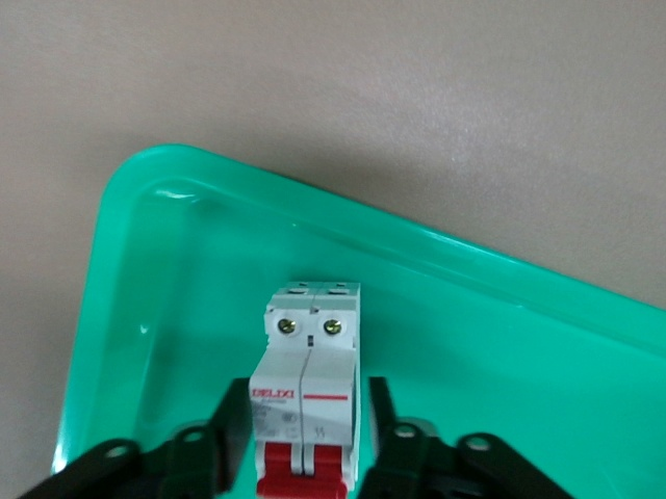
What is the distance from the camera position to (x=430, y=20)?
164 millimetres

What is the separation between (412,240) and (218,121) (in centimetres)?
10.4

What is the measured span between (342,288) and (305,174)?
55 mm

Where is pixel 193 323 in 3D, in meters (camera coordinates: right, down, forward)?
(-0.074, 0.038, 0.209)

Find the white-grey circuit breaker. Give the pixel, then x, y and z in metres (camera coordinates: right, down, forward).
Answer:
[309,399], at (-0.009, 0.051, 0.138)

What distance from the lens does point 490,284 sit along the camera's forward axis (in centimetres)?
17.1

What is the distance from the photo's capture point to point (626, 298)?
168 millimetres

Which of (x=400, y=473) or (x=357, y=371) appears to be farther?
(x=357, y=371)

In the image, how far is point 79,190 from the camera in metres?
0.200

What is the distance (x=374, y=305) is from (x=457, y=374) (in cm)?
5.5

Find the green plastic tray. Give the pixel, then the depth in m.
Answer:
[500,344], 0.194 m

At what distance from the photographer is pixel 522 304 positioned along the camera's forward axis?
0.613ft

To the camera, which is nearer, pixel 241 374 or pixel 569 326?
pixel 569 326

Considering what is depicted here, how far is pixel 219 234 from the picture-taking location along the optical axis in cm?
19.6

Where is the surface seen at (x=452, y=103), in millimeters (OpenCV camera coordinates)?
(50, -63, 171)

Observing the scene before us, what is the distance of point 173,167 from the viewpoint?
0.537 ft

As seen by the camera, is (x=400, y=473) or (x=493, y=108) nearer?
(x=400, y=473)

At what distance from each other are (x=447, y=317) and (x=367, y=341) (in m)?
0.041

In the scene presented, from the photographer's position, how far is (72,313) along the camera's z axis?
8.59 inches
